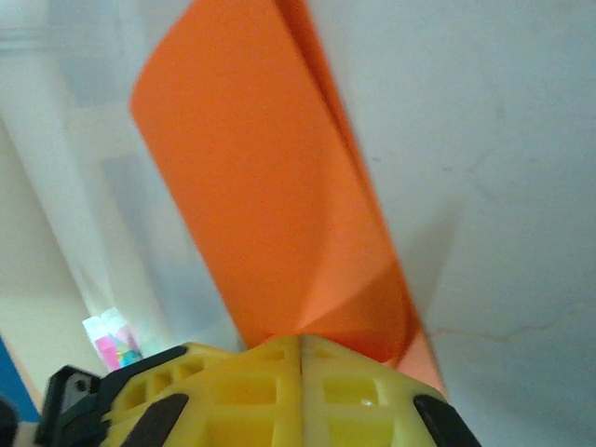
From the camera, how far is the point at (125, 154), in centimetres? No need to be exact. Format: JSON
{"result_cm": 20}
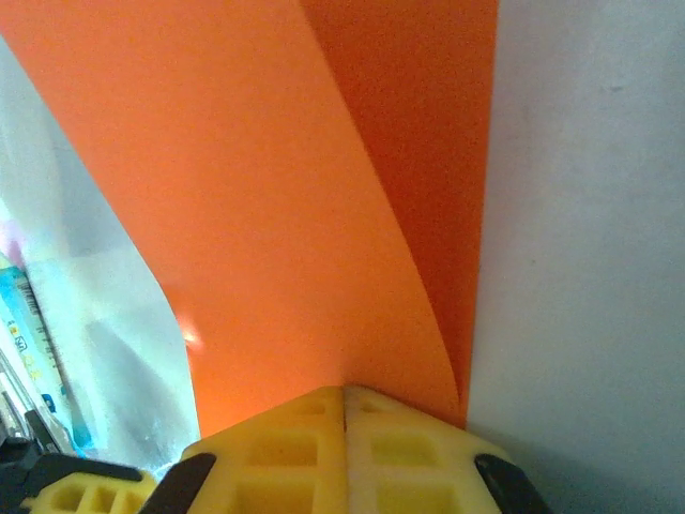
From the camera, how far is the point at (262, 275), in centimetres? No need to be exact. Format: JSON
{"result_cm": 10}
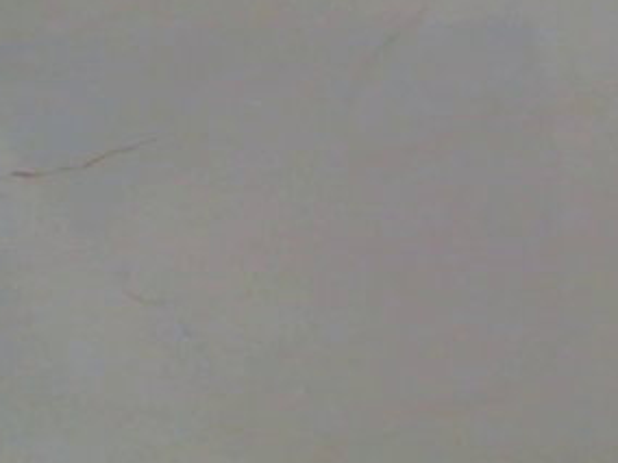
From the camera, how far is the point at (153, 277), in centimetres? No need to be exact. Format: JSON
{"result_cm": 24}
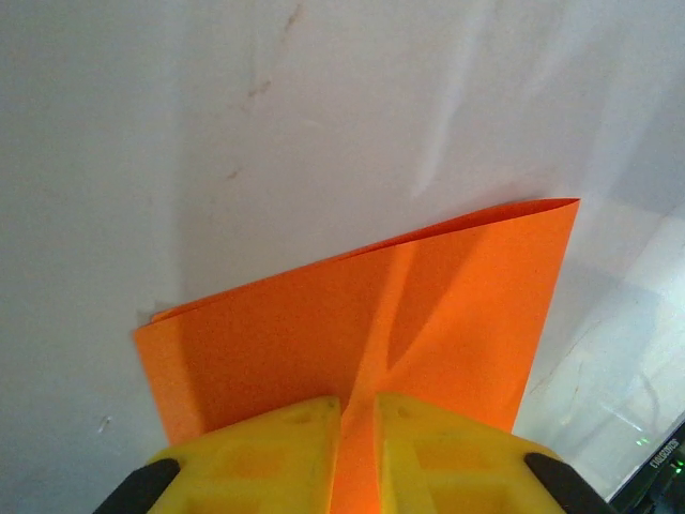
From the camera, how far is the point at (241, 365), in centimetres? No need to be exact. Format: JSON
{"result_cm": 7}
